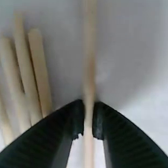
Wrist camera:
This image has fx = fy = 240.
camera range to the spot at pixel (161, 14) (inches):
4.5
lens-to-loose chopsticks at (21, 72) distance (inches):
5.0
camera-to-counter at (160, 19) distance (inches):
4.5
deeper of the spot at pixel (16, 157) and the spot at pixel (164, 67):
spot at pixel (164, 67)
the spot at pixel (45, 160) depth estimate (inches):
3.6
